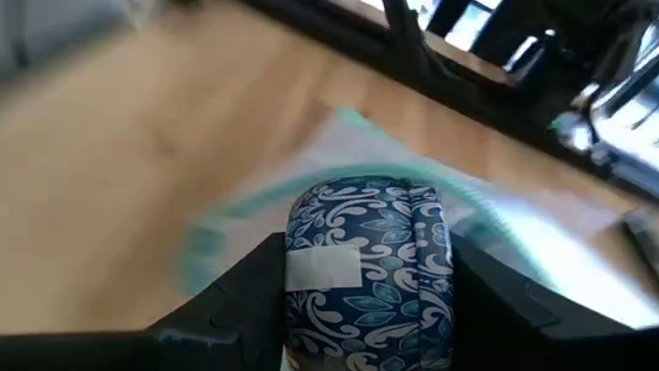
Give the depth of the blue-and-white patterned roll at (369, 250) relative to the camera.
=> 3.4 inches
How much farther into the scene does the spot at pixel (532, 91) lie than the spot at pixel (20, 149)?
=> 8.2 inches
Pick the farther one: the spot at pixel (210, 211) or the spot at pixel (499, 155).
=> the spot at pixel (499, 155)
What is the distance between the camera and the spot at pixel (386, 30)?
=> 15.1 inches
